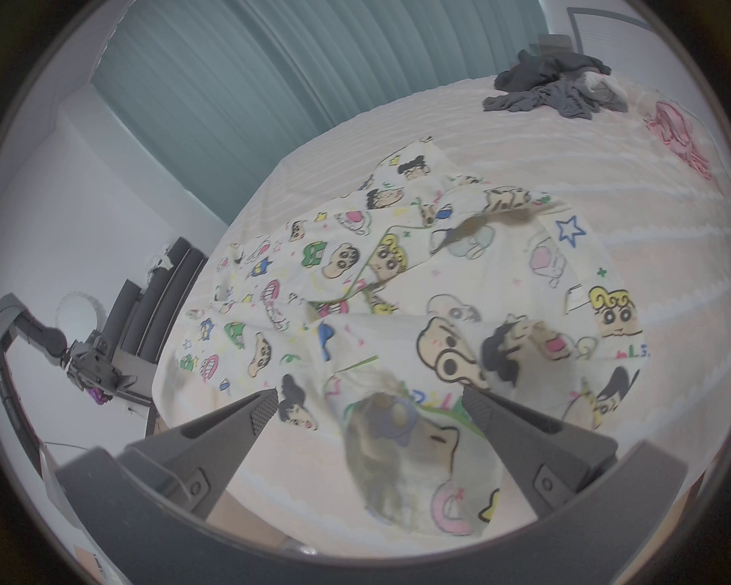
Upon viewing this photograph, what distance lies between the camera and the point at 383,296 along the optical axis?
185 millimetres

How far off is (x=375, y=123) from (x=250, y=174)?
5.134 feet

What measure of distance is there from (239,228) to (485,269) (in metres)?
0.73

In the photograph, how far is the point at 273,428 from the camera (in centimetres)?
15.5

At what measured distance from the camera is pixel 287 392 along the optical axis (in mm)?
151

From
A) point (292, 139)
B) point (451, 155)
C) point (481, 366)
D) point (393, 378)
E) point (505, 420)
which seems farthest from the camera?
point (292, 139)

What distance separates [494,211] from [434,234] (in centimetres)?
5.7

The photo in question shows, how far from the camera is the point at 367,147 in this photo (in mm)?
447

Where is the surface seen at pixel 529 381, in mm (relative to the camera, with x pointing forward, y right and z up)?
(76, 83, -44)

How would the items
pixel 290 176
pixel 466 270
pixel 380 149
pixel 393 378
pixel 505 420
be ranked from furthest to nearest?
pixel 290 176, pixel 380 149, pixel 466 270, pixel 393 378, pixel 505 420

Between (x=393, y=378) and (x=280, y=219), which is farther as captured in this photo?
(x=280, y=219)

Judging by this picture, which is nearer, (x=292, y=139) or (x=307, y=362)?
(x=307, y=362)

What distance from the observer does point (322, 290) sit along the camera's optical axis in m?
0.21

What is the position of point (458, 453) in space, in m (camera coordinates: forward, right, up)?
(0.090, 0.055, -0.095)

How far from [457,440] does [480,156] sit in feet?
1.11

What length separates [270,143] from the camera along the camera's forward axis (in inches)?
50.45

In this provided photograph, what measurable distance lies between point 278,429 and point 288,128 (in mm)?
1790

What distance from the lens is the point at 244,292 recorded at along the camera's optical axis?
0.30m

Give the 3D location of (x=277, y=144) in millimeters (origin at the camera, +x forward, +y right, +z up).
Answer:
(1294, -712, 1207)

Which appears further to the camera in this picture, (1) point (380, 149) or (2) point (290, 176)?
(2) point (290, 176)

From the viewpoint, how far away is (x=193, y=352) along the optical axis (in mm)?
271

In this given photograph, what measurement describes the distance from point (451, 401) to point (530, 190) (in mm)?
231

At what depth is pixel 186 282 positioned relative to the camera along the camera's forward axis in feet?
5.08
